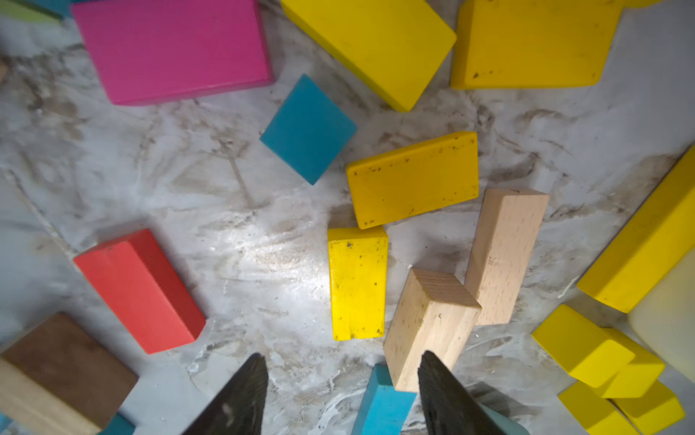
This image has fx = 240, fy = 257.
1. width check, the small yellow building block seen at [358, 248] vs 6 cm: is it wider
No
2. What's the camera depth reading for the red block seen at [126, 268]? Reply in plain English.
Roughly 11.4 cm.
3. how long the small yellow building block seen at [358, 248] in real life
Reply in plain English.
6.1 cm, roughly.
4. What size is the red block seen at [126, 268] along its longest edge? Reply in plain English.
6.0 cm.
